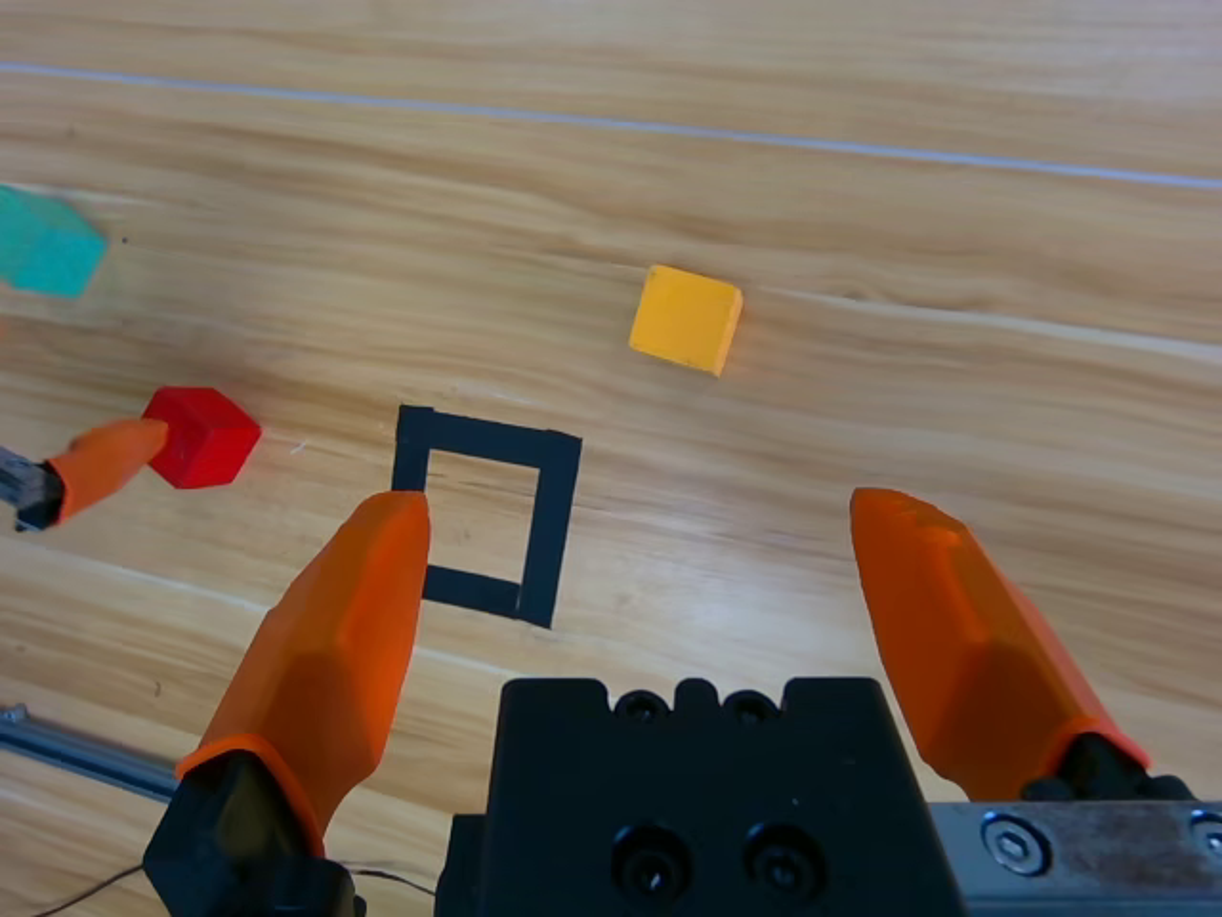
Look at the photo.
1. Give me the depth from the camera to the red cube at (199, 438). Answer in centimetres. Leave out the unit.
38.5
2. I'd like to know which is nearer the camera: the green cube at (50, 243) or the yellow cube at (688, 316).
yellow cube
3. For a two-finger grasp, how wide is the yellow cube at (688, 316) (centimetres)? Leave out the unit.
4.3
